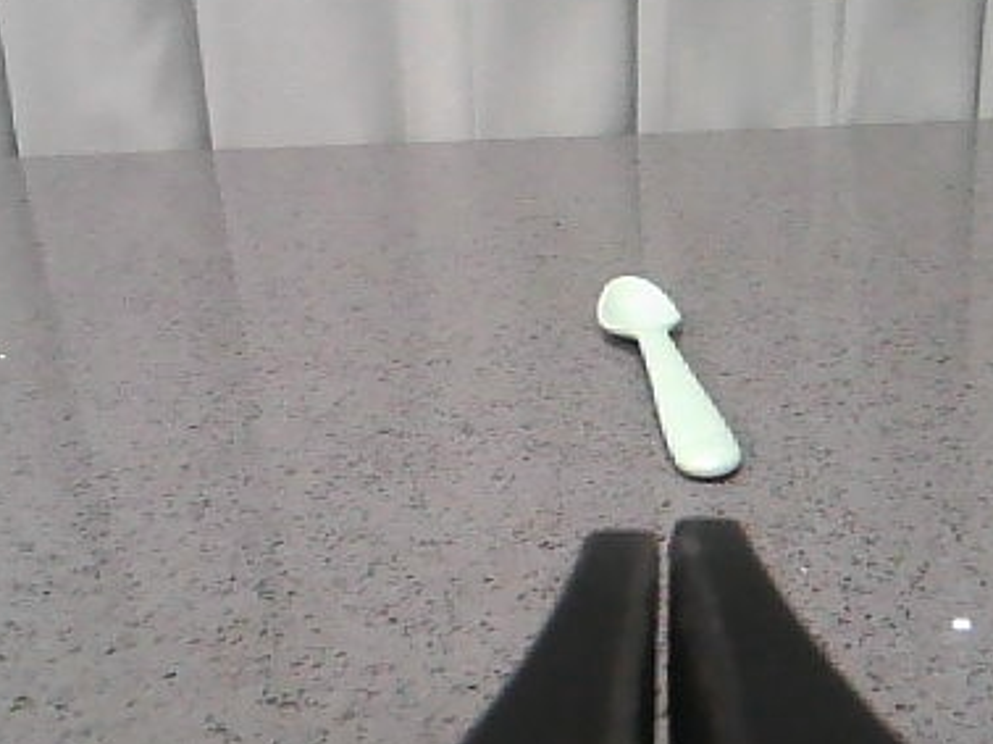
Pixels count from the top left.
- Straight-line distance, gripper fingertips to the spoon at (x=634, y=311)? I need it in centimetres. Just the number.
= 40.3
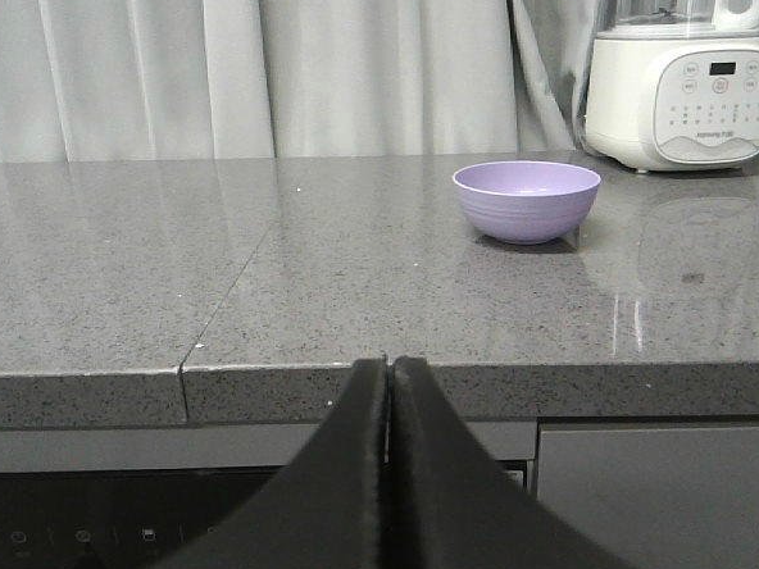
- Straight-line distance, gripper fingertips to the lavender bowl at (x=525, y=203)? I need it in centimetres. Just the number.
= 44.0
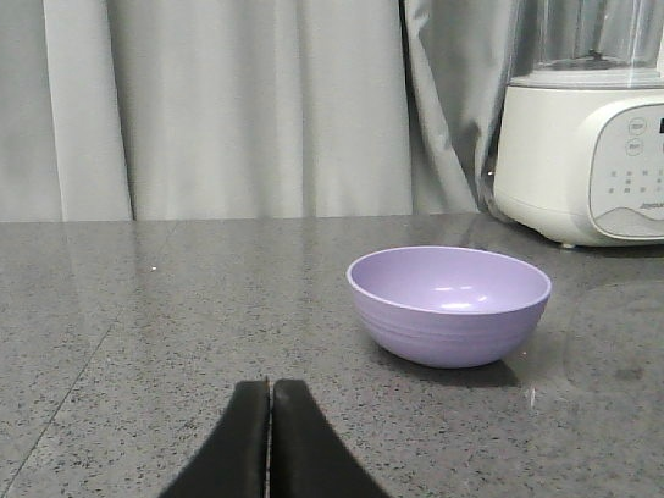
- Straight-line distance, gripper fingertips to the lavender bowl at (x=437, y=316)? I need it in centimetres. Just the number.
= 26.4
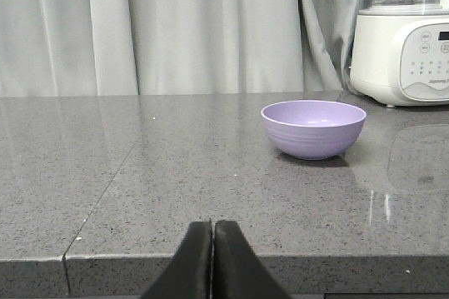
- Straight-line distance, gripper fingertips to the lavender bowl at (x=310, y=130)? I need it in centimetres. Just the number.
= 39.4
